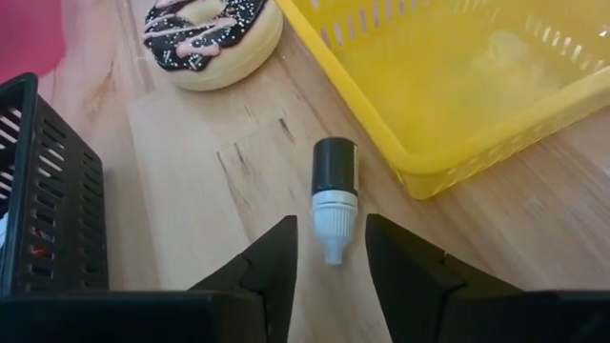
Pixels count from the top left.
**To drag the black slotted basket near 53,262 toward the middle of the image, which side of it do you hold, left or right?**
Right

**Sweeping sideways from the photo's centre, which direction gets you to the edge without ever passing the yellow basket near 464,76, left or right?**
Left

